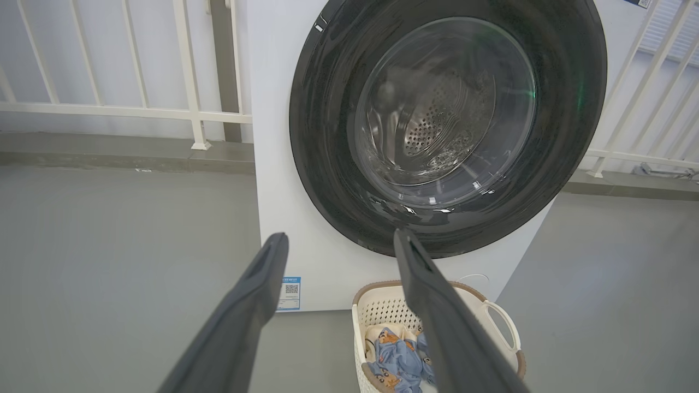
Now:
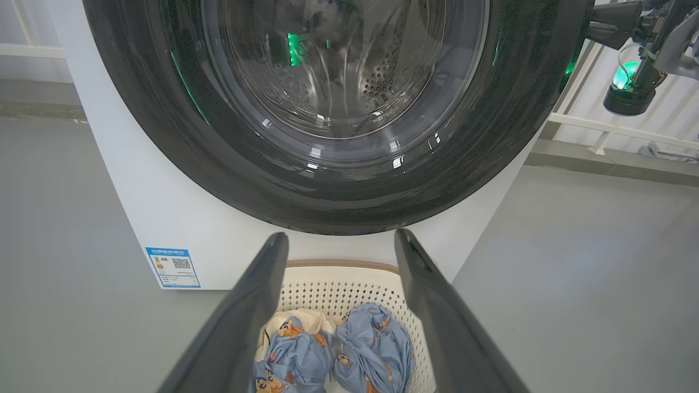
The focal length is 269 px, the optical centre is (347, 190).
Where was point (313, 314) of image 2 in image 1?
[397, 325]
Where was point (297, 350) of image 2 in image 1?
[401, 352]
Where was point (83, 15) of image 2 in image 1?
[275, 114]
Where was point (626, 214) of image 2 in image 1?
[631, 230]
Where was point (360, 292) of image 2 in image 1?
hidden
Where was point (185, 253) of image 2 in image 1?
[298, 280]
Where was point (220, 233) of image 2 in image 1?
[328, 261]
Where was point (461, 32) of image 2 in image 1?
[512, 113]
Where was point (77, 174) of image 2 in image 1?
[155, 218]
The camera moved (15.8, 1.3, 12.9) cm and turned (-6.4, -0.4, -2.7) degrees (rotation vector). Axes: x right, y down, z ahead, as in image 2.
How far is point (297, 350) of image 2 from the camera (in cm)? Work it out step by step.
Match in image 1: (401, 352)
Lens distortion: small
Corrected for the turn = (401, 352) rotated by (6.4, 0.4, 2.7) degrees = (393, 316)
Disparity in x = 393 - 297 = 96 px
Pixels from centre = 393 - 347 = 46 px
Depth = (focal length * move right - pixels from centre * move ahead) / disparity = (269 * 15.8 - 46 * 12.9) / 96 = (4250.2 - 593.4) / 96 = 3656.8 / 96 = 38.1 cm
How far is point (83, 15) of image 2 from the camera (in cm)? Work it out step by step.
Match in image 1: (275, 114)
Lens distortion: too large to triangulate
Depth: about 23.9 cm
